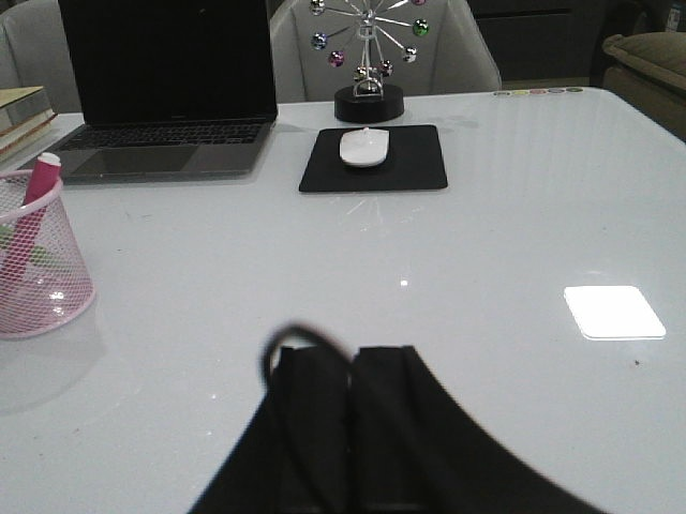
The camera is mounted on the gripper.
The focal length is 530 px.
- Checking: how far is the surface at (x=301, y=162) from my camera right now? In centimeters, please.
- 65.9 cm
- Which is at a greater distance from the camera, the surface at (x=637, y=302) or the surface at (x=86, y=492)?
- The surface at (x=637, y=302)
- Depth to the surface at (x=440, y=437), please. In centimeters, please.
- 7.9 cm
- If I'm looking through this camera, how far away is the surface at (x=151, y=71)? In centimeters, please.
- 78.9 cm
- What distance is the surface at (x=233, y=324) from the camera at? In centimeters, please.
- 39.4 cm
- How far back from the lens is the surface at (x=660, y=474)? In centimeters, please.
- 27.1 cm
